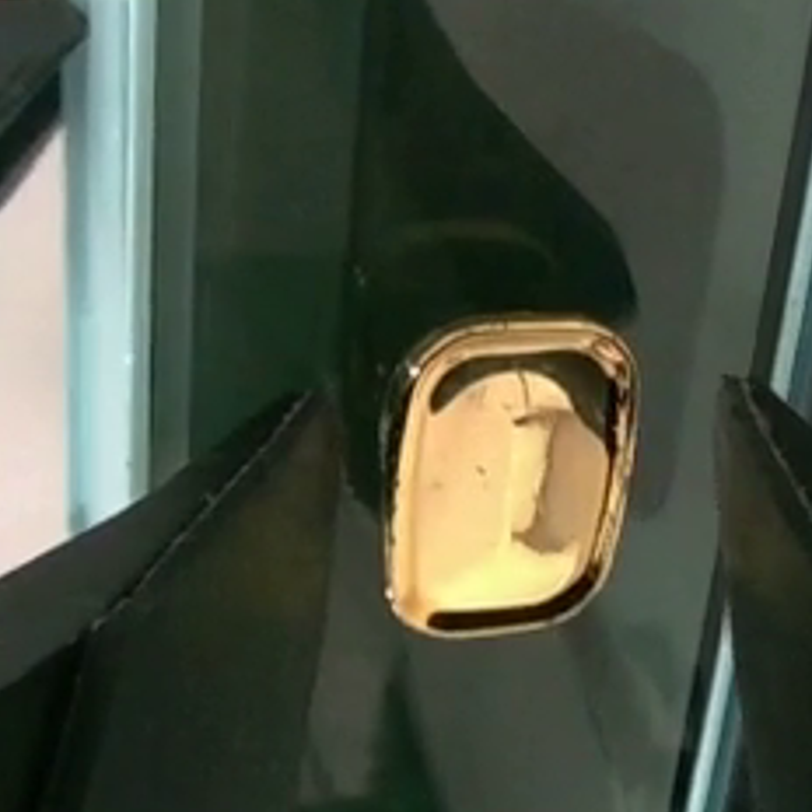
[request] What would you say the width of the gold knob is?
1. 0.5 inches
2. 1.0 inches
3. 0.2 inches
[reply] 2.
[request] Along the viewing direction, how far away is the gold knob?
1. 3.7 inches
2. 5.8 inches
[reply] 2.
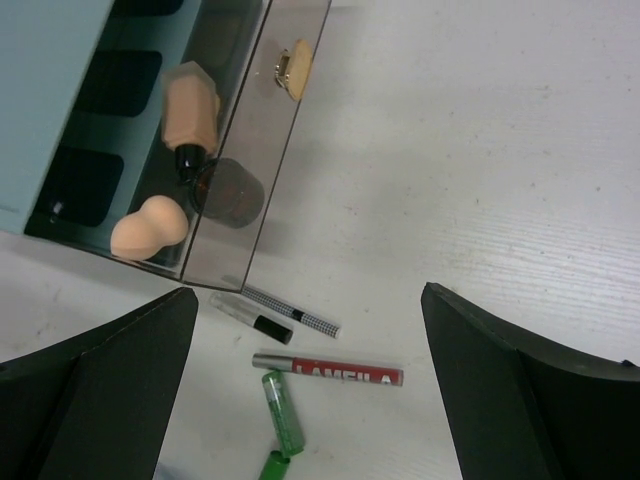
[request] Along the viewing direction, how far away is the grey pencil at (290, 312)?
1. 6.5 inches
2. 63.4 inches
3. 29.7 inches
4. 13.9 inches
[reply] 4.
